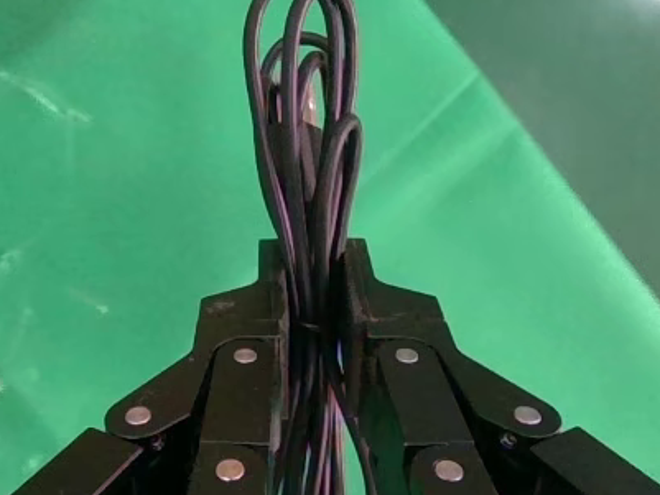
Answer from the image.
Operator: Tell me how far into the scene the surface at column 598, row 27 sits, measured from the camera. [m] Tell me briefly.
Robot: Looks like 0.346 m.
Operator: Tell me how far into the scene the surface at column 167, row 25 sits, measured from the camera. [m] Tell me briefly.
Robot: Looks like 0.303 m.
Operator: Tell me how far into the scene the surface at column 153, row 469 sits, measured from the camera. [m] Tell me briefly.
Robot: Looks like 0.095 m.
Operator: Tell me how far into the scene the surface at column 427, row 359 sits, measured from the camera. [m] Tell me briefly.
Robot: Looks like 0.114 m.
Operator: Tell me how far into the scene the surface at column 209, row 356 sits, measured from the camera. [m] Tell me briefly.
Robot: Looks like 0.115 m.
